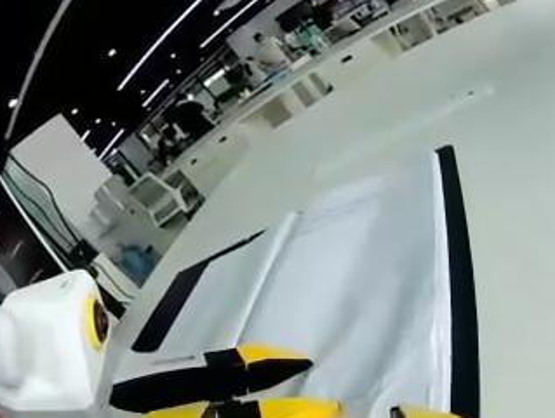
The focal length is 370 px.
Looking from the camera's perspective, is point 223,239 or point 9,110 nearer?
point 223,239

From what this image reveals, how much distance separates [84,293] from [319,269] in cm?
20.6

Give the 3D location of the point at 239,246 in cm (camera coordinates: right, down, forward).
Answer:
(-5.6, 5.4, 52.9)

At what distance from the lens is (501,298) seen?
6.92 inches

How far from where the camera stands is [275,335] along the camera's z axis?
275 mm

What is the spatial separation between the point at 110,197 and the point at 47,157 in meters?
1.332

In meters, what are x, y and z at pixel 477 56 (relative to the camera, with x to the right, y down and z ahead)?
(0.341, -0.277, 0.535)

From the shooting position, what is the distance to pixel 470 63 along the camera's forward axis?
528 millimetres

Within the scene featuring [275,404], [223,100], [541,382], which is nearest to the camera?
[541,382]

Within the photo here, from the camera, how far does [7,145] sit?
3.861 m

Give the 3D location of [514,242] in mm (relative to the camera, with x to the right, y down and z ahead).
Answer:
(151, 18, 199)

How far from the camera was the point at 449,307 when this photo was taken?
0.633 ft

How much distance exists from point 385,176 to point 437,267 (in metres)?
0.173

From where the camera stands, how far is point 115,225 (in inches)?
152.97

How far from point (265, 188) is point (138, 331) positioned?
342 millimetres

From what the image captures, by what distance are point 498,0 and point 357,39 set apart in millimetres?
1279

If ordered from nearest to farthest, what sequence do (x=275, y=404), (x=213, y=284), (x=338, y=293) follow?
(x=275, y=404) < (x=338, y=293) < (x=213, y=284)

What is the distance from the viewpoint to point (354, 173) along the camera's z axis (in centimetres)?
46.6

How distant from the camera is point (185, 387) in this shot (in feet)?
0.624

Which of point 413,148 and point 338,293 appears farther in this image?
point 413,148

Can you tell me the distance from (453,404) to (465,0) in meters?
4.259

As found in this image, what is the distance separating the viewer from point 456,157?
1.079ft

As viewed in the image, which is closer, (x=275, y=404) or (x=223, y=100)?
(x=275, y=404)
